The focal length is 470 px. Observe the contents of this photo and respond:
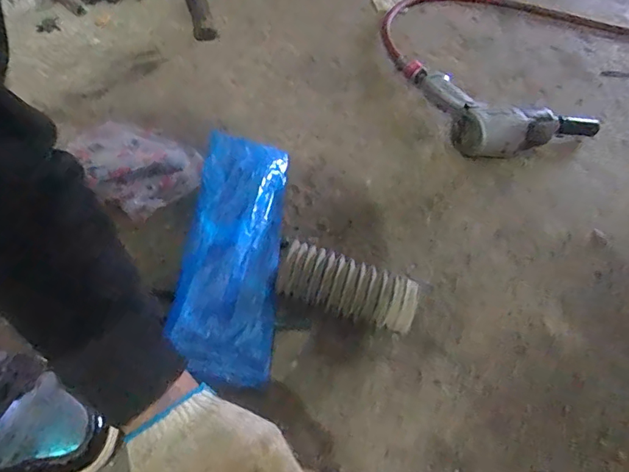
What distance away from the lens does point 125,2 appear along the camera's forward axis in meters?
0.893

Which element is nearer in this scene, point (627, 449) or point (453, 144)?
point (627, 449)

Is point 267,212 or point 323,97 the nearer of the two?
point 267,212

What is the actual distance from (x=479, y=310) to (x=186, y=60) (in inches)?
24.44

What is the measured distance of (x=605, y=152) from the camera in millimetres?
704

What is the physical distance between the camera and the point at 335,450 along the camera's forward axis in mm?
422

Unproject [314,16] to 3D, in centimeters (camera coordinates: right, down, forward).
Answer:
(0.1, -44.7, 95.6)

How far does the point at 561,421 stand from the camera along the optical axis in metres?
0.471

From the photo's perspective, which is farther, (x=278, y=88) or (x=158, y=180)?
(x=278, y=88)

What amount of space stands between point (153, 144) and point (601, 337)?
0.574 meters

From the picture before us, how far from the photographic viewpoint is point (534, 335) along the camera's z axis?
53.0 centimetres

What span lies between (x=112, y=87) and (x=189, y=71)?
0.125 m

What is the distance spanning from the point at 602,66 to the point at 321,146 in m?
0.557

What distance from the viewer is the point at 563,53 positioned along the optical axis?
2.801 feet

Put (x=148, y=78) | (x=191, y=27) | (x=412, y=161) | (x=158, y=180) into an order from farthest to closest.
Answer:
(x=191, y=27)
(x=148, y=78)
(x=412, y=161)
(x=158, y=180)

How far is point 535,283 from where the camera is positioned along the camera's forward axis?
57.4cm

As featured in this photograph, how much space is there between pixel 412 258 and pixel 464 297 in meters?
0.076

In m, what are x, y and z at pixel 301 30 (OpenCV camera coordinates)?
(-0.026, -0.401, 0.916)

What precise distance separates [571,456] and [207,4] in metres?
0.914

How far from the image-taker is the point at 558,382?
49.8 centimetres

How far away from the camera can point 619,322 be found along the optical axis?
0.543 m

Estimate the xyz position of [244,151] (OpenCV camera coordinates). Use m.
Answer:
(-0.093, -0.112, 0.619)

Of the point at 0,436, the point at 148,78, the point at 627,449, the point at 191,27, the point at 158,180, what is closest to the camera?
the point at 0,436
